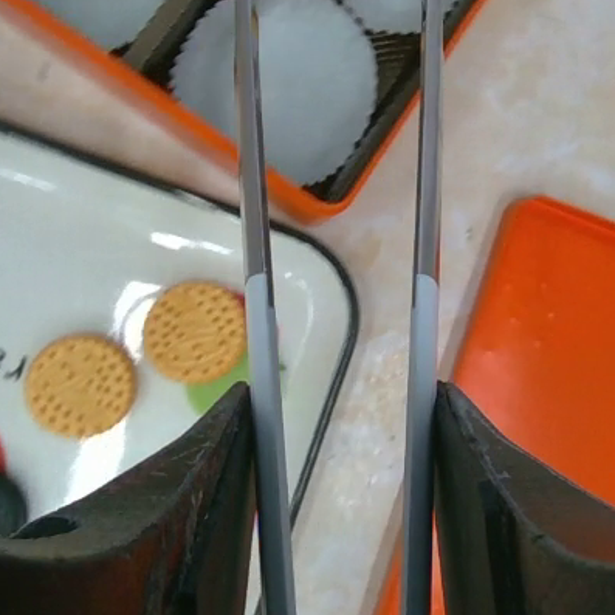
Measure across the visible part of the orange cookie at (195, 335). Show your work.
Real size ≈ 4.7 cm
Endpoints: (195, 282), (195, 383)
Size in the image = 383 - 282 = 101 px
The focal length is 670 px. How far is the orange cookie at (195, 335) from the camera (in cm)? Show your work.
Depth = focal length × real size / size in the image = 670 × 4.7 / 101 = 31.2 cm
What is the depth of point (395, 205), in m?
0.350
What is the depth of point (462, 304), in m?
0.358
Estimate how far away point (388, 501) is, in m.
0.352
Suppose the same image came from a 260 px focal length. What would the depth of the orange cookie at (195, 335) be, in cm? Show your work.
Depth = focal length × real size / size in the image = 260 × 4.7 / 101 = 12.1 cm
